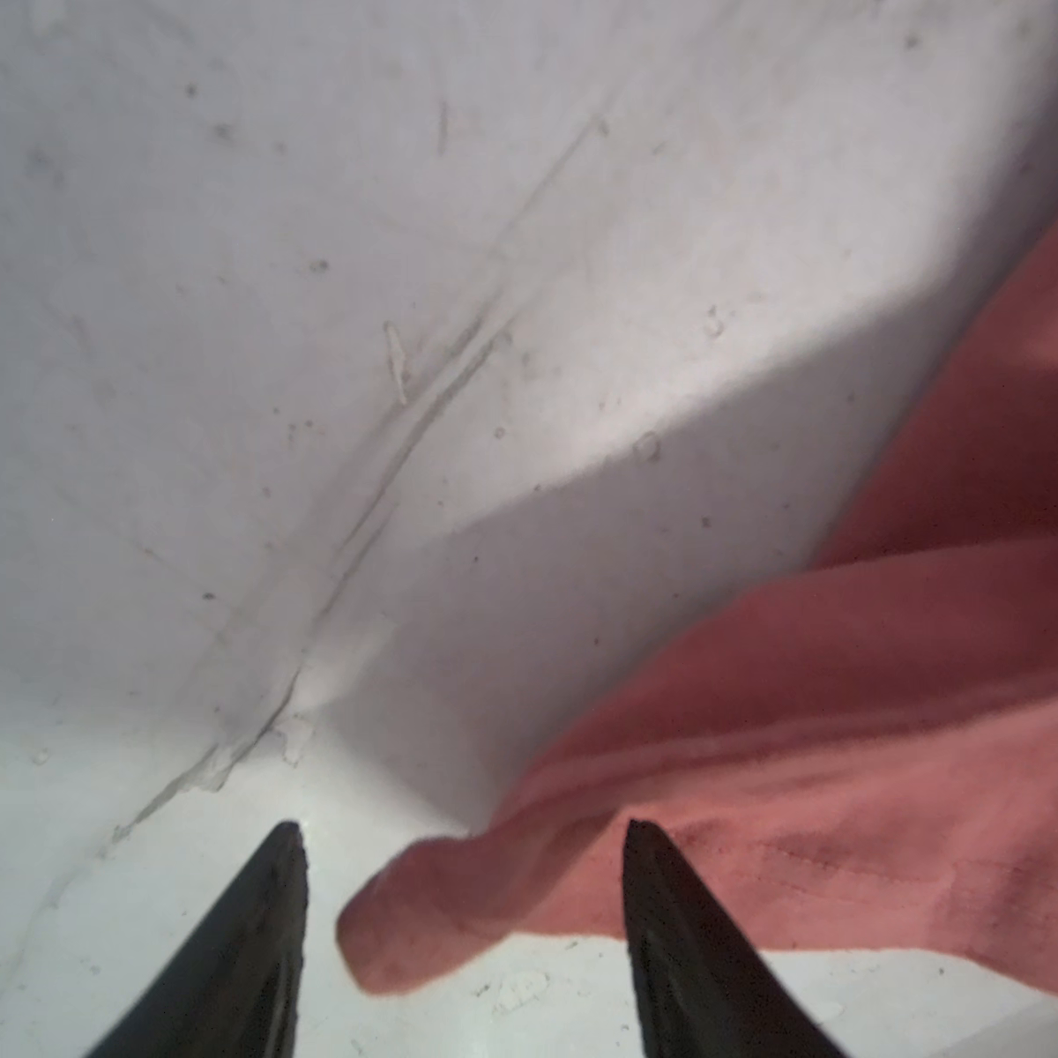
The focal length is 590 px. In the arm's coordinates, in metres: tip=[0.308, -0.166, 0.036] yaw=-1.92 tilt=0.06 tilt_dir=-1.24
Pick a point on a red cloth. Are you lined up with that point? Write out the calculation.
Red cloth: pixel (1006, 821)
Spot straight below the gripper: (471, 764)
Gap right in the image ≈ 0.108 m
Gap up in the image ≈ -0.017 m
Image right, in the arm's axes = (cos(yaw), sin(yaw)) = (cos(-1.92), sin(-1.92)) = (-0.342, -0.940)
Image up, in the arm's axes = (-sin(yaw), cos(yaw)) = (0.940, -0.342)
Move = gap right · image right + gap up · image up = 0.108 · (-0.342, -0.940) + (-0.017) · (0.940, -0.342) = (-0.053, -0.096) m
Goal = tip + move = (0.308, -0.166) + (-0.053, -0.096) = (0.255, -0.262) m
Length of the move = √((-0.053)² + (-0.096)²) = 0.110 m
Lined up (within 0.02 m)? 0.110 ≥ 0.02, so no
